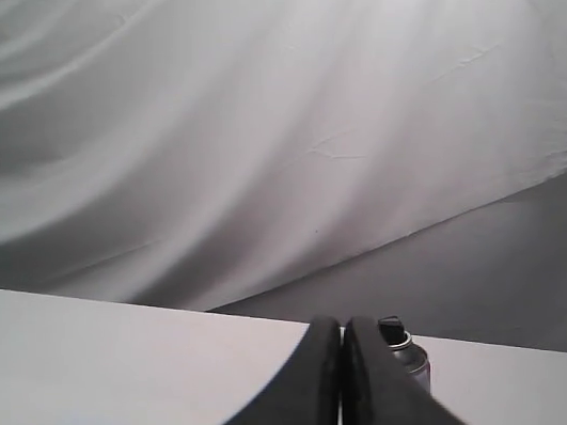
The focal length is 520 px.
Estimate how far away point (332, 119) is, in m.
0.98
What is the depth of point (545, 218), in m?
0.92
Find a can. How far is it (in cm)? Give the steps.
Position in the image: (415, 362)
Opposite edges: (381, 318), (430, 377)
Span in the image = √((430 − 381)² + (377 − 318)²) = 77 px
Physical span ≈ 6.0 cm
Distance from the camera = focal length × physical span / span in the image = 520 × 6.0 / 77 = 40.5 cm
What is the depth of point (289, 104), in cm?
99.0
